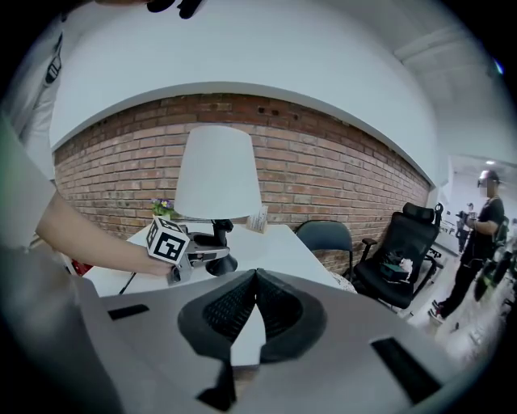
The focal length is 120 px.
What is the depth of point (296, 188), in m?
0.677
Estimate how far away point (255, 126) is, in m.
0.552
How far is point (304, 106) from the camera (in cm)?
54.3
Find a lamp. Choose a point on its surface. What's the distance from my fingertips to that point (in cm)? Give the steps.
Where the fingertips would meet: at (251, 266), depth ≈ 10.7 cm
Lamp: at (218, 188), depth ≈ 21.0 cm
Forward = object depth − fingertip depth = 21.0 − 10.7 = 10.3 cm
Right of the fingertips ≈ -6.5 cm
Down from the fingertips ≈ -8.9 cm
Total distance = √(forward² + right² + down²) = √(10.3² + (-6.5)² + (-8.9)²) = 15.1 cm
